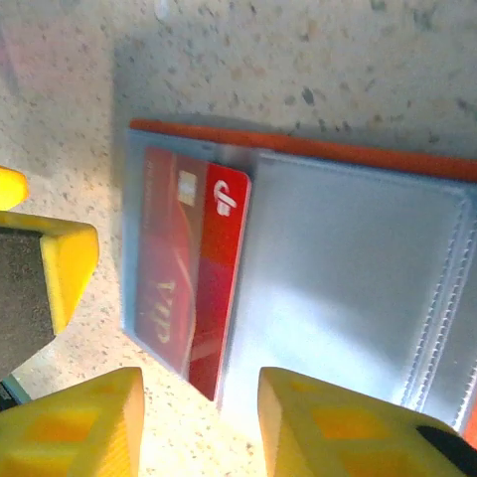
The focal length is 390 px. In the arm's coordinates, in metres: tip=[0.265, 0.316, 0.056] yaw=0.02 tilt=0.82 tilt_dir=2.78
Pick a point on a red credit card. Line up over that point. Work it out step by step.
Red credit card: pixel (195, 199)
Spot straight below the gripper: (291, 335)
Offset right in the picture ≈ -0.041 m
Offset up in the picture ≈ 0.040 m
Picture right, in the arm's axes = (cos(yaw), sin(yaw)) = (cos(0.02), sin(0.02)) = (1.000, 0.020)
Picture up, in the arm's axes = (-sin(yaw), cos(yaw)) = (-0.020, 1.000)
Move = offset right × picture right + offset up × picture up = -0.041 × (1.000, 0.020) + 0.040 × (-0.020, 1.000) = (-0.042, 0.039) m
Goal = tip + move = (0.265, 0.316) + (-0.042, 0.039) = (0.223, 0.355) m
Length of the move = √((-0.042)² + 0.039²) = 0.057 m
Lined up already (within 0.02 m)? 0.057 ≥ 0.02, so no
